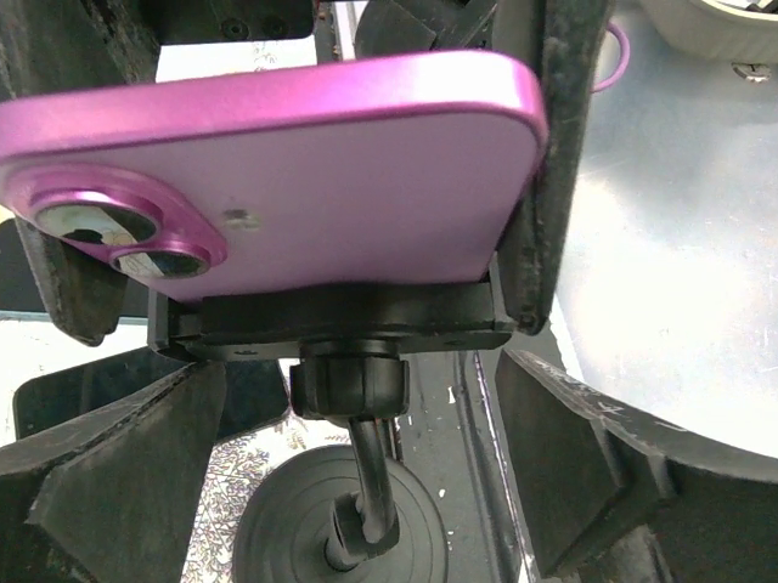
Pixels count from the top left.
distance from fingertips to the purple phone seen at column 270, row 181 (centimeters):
9.0
